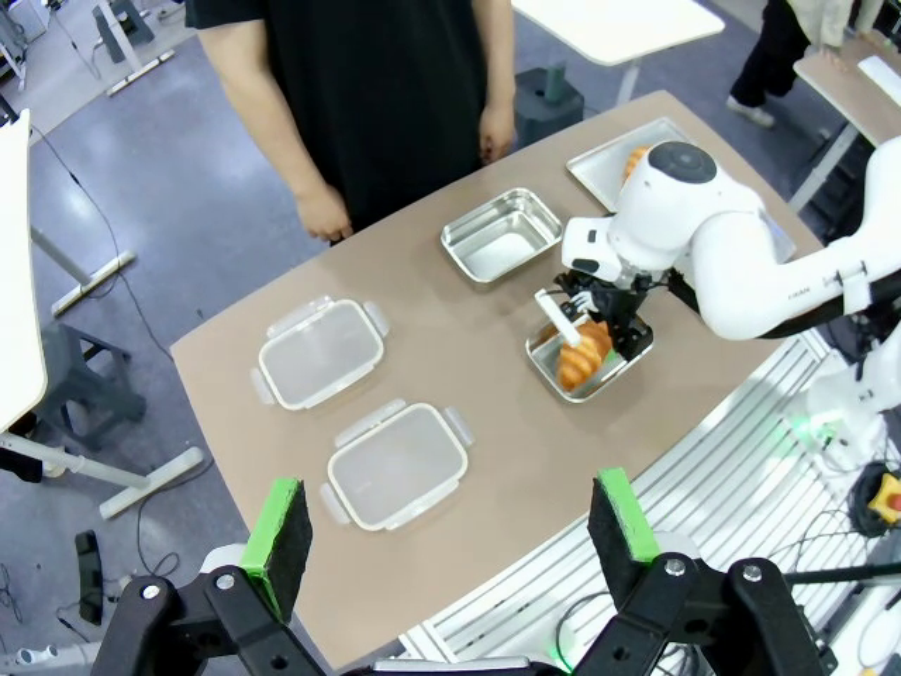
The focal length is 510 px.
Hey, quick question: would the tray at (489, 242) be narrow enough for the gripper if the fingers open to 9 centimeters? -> No
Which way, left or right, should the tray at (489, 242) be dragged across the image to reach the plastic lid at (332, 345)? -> Left
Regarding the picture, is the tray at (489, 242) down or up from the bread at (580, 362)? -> Up
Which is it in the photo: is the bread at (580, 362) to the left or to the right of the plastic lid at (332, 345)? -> Right
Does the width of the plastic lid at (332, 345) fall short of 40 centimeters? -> Yes
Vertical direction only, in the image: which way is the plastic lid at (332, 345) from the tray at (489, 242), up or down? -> Down
